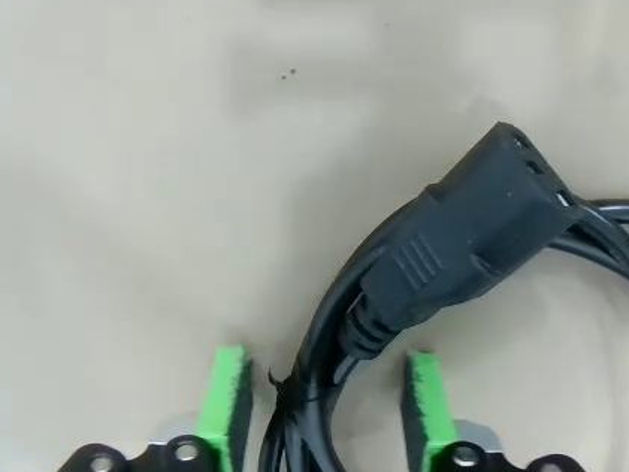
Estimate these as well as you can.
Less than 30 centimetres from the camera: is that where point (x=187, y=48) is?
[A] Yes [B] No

[A]

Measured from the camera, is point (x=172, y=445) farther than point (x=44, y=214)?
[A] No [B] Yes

[A]

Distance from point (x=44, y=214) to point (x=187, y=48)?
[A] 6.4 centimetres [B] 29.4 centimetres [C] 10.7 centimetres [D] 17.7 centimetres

[A]

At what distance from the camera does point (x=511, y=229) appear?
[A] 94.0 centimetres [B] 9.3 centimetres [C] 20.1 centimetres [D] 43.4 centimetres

[B]

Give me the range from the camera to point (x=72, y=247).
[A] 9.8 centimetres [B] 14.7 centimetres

[B]

